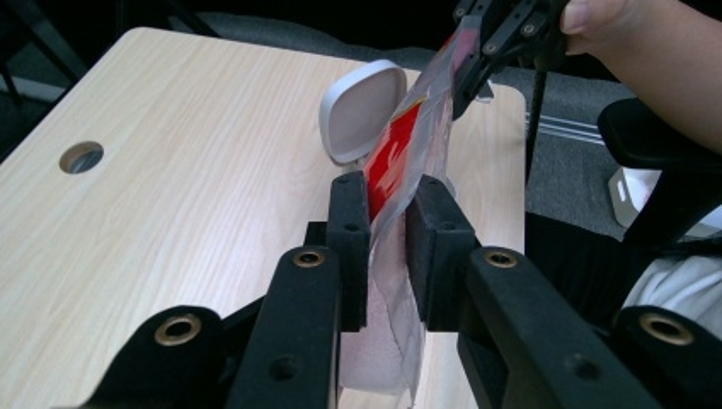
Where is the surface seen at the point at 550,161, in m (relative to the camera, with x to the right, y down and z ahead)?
(0.622, -0.139, 1.190)

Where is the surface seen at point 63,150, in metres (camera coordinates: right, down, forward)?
(-0.357, -0.064, 0.442)

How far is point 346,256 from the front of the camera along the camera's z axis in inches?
3.21

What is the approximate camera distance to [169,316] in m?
0.061

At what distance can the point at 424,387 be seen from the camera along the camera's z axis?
0.310 metres

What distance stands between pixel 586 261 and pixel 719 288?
4.64 inches

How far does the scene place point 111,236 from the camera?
38.2 centimetres

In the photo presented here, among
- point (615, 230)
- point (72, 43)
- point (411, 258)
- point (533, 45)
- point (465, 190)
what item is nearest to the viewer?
point (411, 258)

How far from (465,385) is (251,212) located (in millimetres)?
267

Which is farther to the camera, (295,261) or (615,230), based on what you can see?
(615,230)

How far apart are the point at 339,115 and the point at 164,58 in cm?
41.0

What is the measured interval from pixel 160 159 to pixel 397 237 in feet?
1.379

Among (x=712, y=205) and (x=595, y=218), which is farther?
(x=595, y=218)

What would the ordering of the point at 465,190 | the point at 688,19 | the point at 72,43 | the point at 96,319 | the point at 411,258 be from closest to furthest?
the point at 411,258
the point at 688,19
the point at 96,319
the point at 465,190
the point at 72,43

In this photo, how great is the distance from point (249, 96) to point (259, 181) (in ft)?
0.463

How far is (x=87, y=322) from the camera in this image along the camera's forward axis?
1.101 feet

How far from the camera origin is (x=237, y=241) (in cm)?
38.0

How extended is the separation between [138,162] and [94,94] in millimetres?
150

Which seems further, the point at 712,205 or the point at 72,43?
the point at 72,43

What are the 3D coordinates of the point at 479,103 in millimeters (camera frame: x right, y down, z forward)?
(159, -133, 486)

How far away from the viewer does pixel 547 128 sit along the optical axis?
4.130 ft

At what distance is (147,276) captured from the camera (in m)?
0.359

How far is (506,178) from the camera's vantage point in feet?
1.388
